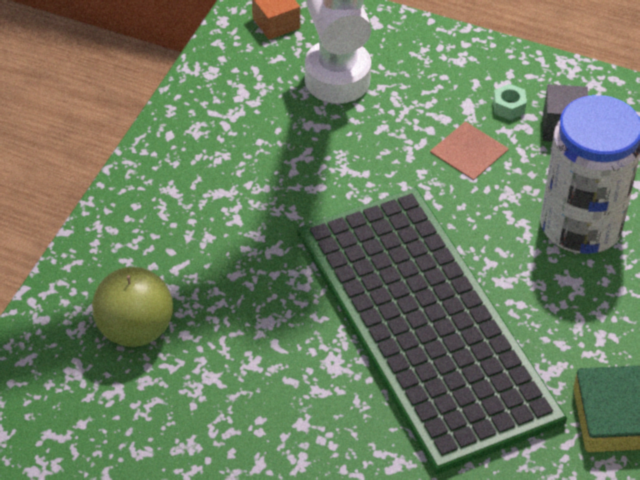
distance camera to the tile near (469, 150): 1.66 meters.
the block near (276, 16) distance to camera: 1.75 meters.
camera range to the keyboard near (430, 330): 1.49 meters.
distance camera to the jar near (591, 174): 1.48 meters.
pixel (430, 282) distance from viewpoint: 1.53 meters.
